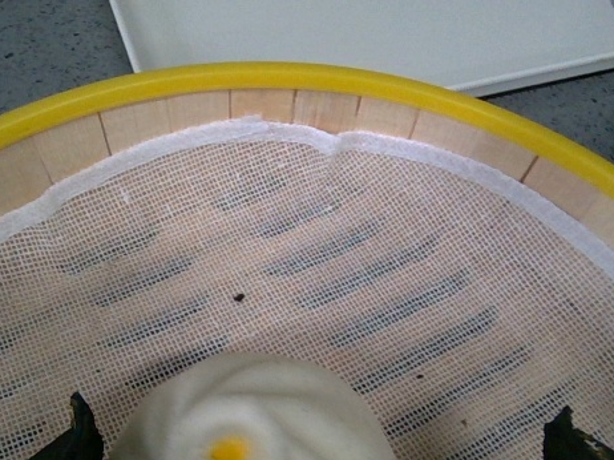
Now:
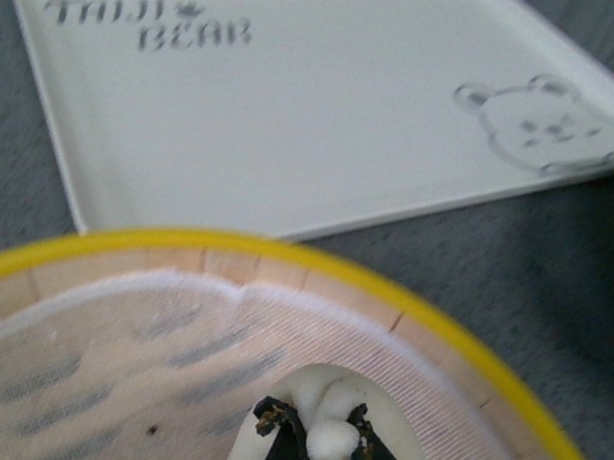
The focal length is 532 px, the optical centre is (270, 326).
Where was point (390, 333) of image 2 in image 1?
[520, 181]
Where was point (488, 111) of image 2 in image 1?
out of view
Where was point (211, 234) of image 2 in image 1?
[304, 68]
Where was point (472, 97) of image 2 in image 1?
out of view
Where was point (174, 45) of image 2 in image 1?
out of view
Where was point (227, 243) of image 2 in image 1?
[323, 78]
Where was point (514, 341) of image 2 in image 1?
out of view
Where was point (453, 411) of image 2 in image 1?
[596, 273]
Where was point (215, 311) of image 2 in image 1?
[306, 167]
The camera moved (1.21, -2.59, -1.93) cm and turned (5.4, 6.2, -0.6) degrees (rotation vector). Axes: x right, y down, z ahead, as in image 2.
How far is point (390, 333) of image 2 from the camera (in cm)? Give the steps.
Match in image 1: (520, 181)
Lens distortion: small
Corrected for the turn = (520, 181) rotated by (-5.4, -6.2, 0.6) degrees = (450, 241)
Parallax in y = 241 - 333 = -92 px
Pixels from centre = 241 - 326 = -85 px
Depth = (focal length · move down - pixels from centre · move ahead) / parallax = (532 · (-2.59) - (-85) · (-1.93)) / (-92) = (-1377.88 - 164.05) / (-92) = -1541.93 / (-92) = 16.8 cm
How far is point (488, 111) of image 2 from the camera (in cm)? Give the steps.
Match in image 1: out of view, so can't triangulate
Estimated depth ≈ 35.4 cm
